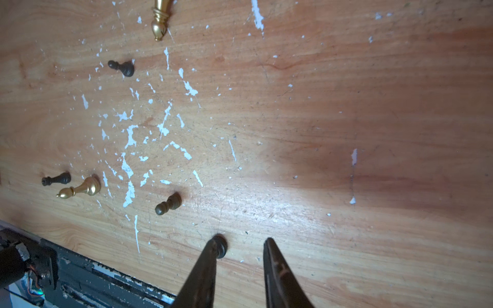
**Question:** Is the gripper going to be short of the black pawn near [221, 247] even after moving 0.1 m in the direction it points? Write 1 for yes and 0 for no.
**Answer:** 0

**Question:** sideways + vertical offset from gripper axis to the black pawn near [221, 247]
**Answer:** It's 2.1 cm left and 8.0 cm down.

